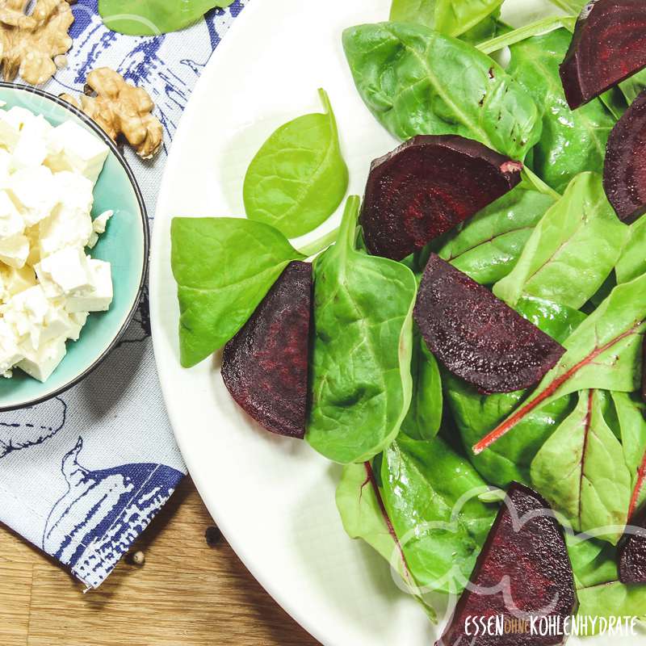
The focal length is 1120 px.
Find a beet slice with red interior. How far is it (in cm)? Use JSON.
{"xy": [274, 354], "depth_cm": 32.6}
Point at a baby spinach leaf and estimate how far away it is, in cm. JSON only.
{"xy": [359, 350], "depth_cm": 32.0}
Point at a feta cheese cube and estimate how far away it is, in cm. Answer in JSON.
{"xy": [76, 150], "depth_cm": 33.8}
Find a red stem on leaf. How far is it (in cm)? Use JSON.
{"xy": [543, 395], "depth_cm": 31.8}
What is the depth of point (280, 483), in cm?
35.0
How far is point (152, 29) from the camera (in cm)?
37.6
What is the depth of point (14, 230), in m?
0.323
